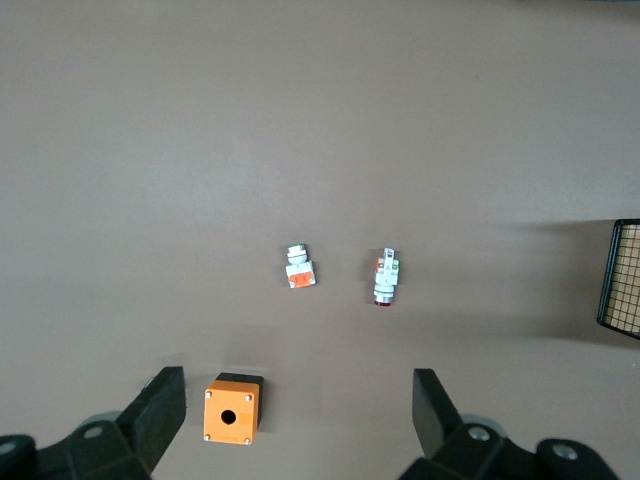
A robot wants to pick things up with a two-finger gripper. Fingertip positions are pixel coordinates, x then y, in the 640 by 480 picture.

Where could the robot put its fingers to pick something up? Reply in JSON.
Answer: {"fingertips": [[281, 269], [318, 261]]}

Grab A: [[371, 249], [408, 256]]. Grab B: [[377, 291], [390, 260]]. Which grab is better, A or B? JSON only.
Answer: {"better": "A", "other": "too_narrow"}

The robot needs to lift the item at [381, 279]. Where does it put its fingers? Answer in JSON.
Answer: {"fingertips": [[367, 274], [400, 278]]}

